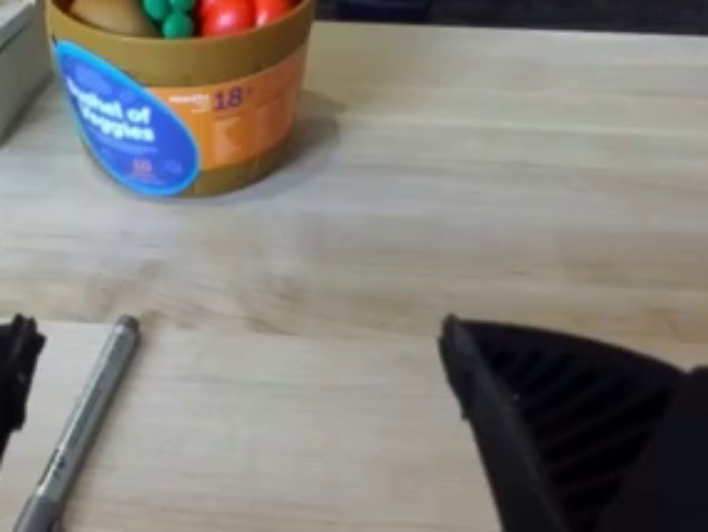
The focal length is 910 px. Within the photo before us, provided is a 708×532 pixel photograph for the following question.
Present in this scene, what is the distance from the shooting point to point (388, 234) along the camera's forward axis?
0.462 m

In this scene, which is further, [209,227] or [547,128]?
[547,128]

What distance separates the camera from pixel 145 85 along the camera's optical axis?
40.9 centimetres

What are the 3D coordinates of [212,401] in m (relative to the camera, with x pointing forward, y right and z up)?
(0.369, -0.058, -0.056)

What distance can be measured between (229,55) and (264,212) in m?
0.091

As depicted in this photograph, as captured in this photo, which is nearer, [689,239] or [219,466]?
[219,466]

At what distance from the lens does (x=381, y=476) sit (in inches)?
13.78

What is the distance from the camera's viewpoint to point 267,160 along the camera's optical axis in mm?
477

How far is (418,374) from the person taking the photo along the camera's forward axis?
15.46 inches

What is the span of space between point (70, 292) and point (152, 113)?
0.093m

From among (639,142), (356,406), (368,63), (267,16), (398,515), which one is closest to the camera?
(398,515)

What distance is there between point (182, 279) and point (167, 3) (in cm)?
13.0

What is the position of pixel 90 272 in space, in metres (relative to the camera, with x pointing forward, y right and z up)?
(0.421, -0.125, -0.003)

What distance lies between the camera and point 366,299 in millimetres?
424

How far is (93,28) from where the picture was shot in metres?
0.412

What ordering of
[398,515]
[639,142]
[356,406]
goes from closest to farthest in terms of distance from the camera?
[398,515], [356,406], [639,142]

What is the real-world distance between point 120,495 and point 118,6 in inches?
8.91

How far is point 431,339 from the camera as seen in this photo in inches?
16.11

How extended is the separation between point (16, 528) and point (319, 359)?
0.469ft

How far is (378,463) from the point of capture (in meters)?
0.354

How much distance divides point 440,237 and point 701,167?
0.167 metres

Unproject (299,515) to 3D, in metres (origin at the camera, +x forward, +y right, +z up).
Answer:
(0.333, -0.020, -0.091)
